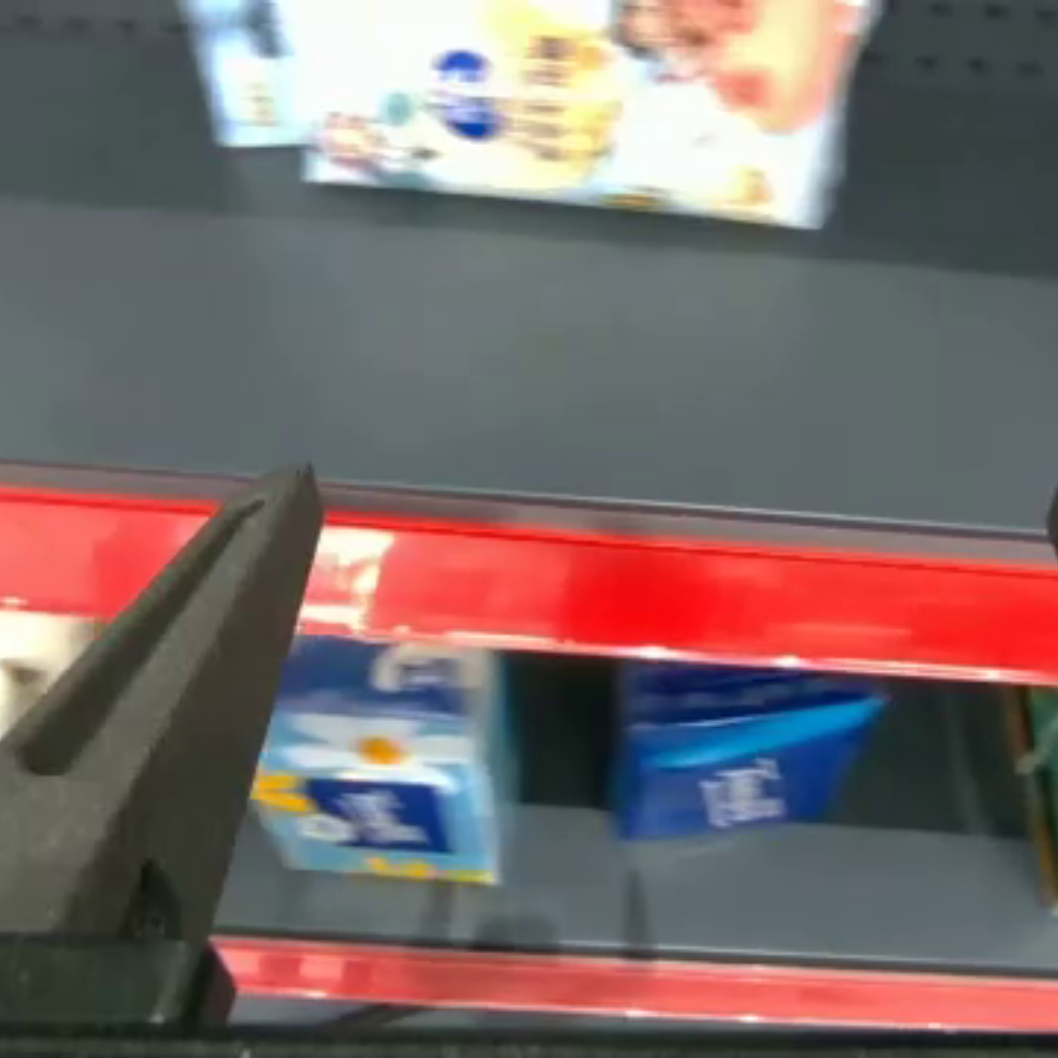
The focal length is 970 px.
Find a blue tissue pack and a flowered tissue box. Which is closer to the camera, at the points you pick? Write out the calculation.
Blue tissue pack: at (739, 736), depth ≈ 55.6 cm
Flowered tissue box: at (648, 104), depth ≈ 35.0 cm
Compare the depths: 35.0 < 55.6
Answer: flowered tissue box
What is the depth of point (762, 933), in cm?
62.0
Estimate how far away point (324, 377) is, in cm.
32.2
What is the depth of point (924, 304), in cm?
36.4
